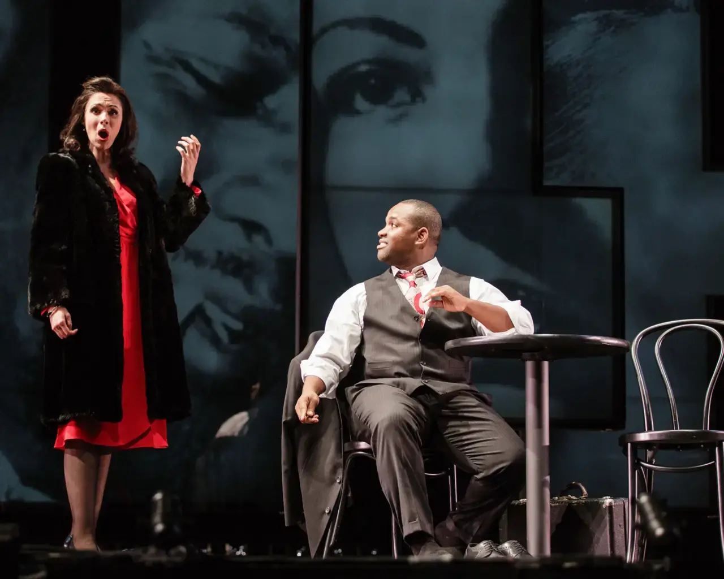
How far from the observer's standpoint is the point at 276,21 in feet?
28.7

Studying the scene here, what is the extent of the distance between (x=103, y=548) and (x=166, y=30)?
2.40 m

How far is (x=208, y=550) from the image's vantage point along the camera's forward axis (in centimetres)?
796

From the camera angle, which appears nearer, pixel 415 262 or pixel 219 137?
pixel 415 262

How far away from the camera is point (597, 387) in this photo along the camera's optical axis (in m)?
8.57

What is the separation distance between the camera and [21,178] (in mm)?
8461

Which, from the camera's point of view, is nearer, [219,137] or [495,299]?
[495,299]

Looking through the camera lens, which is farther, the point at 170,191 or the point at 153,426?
the point at 170,191

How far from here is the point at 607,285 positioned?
8664 millimetres

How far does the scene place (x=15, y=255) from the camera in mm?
8375

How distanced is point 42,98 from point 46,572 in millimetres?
5315

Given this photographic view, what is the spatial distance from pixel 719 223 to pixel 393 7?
1817 millimetres

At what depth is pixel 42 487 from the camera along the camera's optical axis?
8.13 metres

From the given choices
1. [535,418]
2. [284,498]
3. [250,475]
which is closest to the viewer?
[535,418]

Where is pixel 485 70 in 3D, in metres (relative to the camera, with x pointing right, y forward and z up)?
(0.58, 8.87, 1.02)

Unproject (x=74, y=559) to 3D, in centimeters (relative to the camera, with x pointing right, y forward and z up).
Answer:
(-51, 341, -48)

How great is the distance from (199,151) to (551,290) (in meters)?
1.79

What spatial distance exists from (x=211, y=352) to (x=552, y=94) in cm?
199

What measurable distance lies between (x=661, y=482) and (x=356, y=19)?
8.34ft

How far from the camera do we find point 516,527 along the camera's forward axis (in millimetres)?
6547

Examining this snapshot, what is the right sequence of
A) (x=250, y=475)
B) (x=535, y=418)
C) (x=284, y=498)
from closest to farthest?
(x=535, y=418), (x=284, y=498), (x=250, y=475)

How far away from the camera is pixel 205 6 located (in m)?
8.77

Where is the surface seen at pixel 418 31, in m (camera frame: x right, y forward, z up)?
(0.26, 8.88, 1.20)
